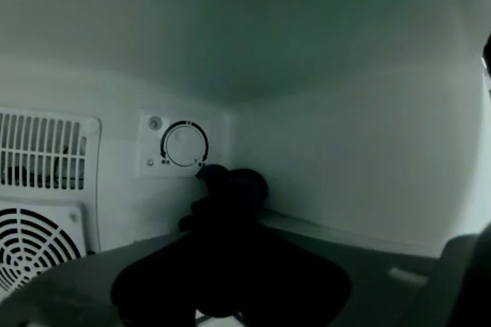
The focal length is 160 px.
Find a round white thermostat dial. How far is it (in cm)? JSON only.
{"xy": [186, 146], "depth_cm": 13.9}
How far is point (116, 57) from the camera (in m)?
0.083
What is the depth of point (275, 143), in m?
0.129
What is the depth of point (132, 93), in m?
0.109
